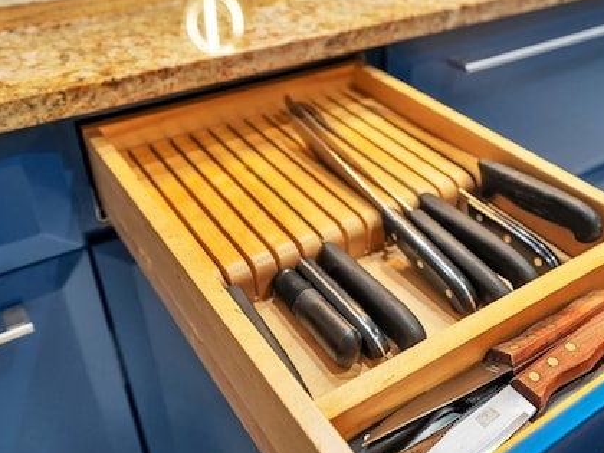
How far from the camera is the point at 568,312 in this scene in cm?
45

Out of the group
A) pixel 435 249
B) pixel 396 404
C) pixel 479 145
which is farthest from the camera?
pixel 479 145

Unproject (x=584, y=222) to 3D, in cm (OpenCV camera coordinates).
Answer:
(24, 0, 49)

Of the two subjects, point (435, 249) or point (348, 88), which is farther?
point (348, 88)

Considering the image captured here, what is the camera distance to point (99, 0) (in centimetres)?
82

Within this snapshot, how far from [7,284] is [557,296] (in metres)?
0.55

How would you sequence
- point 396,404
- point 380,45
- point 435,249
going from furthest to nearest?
point 380,45 > point 435,249 > point 396,404

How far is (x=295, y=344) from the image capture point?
488 mm

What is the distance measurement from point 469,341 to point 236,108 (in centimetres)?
42

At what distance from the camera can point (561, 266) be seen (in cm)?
47

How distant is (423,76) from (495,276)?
415 millimetres

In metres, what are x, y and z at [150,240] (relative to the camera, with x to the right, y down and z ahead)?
(-0.12, 0.01, 0.52)

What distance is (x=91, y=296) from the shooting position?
28.3 inches

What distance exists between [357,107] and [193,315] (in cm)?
36

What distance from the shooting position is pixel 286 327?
19.9 inches

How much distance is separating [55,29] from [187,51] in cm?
18

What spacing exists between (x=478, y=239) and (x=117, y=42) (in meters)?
0.45

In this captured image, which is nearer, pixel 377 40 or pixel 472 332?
pixel 472 332

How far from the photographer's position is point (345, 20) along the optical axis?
709 millimetres

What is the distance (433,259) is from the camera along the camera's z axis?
0.49 metres

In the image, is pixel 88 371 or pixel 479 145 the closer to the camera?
pixel 479 145

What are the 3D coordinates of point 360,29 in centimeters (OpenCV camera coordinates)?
(7, -23, 69)

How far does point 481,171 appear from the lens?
58cm
